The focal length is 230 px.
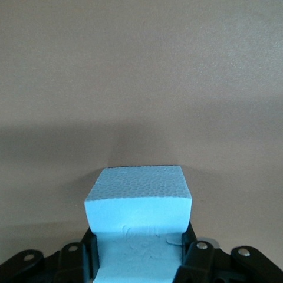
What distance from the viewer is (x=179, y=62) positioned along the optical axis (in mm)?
168

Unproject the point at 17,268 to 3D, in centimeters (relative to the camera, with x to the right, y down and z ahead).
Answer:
(-5.3, 5.5, 10.1)

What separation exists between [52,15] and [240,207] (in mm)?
209

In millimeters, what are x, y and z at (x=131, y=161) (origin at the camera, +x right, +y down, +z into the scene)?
(-8, 16, 185)

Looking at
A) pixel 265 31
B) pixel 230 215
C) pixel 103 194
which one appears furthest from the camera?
pixel 230 215

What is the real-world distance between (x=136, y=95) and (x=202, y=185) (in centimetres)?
9.0

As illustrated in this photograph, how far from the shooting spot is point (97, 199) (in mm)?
126

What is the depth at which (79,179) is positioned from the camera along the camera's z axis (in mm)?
189

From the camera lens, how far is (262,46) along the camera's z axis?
0.530 ft

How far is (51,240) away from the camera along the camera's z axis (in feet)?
0.660

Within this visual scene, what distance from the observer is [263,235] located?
0.189m

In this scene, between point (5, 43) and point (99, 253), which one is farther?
point (5, 43)

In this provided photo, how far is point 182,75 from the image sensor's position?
0.169 meters

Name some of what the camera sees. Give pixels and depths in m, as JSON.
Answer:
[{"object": "light blue block", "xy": [137, 200], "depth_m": 0.124}]

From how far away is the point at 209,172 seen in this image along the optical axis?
18.3cm

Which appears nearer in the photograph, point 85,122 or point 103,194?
point 103,194

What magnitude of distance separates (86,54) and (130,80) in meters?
0.037

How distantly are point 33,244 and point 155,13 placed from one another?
21.3 centimetres
